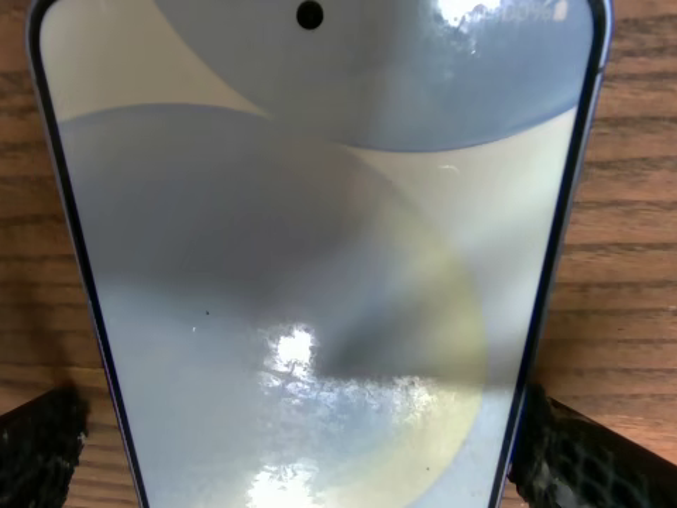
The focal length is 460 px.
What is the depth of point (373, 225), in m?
0.070
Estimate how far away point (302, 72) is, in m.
0.061
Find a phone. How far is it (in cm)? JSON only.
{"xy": [319, 150], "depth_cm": 6.5}
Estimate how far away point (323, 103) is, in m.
0.062
